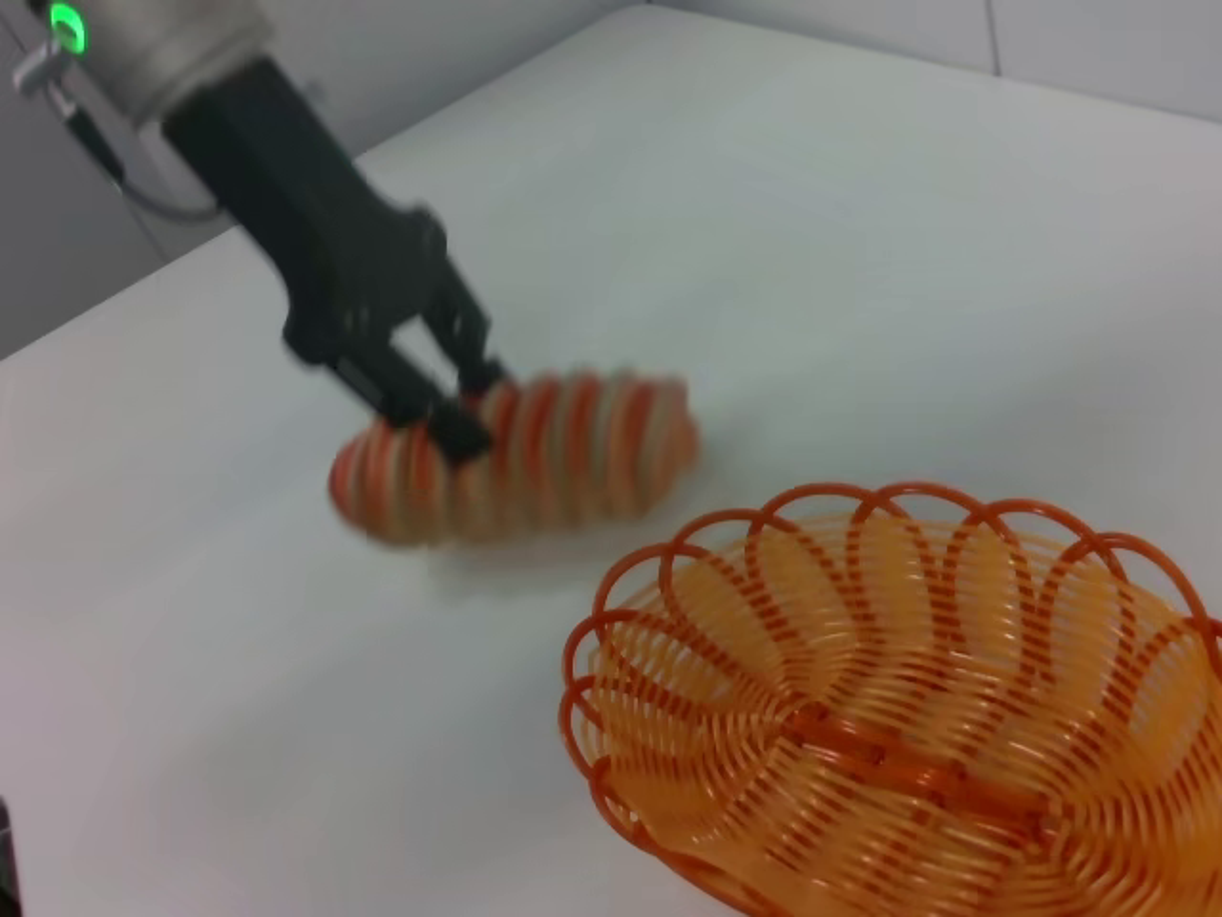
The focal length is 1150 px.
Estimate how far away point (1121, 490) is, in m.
0.473
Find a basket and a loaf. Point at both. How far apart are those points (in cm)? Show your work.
Basket: pixel (898, 709), depth: about 42.5 cm
Loaf: pixel (514, 459), depth: about 51.7 cm
Difference across the image: about 17.5 cm
Depth difference = 51.7 - 42.5 = 9.2 cm
Distance = sqrt(difference across the image^2 + depth difference^2) = sqrt(17.5^2 + 9.2^2) = 19.8 cm
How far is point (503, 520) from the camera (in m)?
0.539
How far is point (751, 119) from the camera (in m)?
0.831
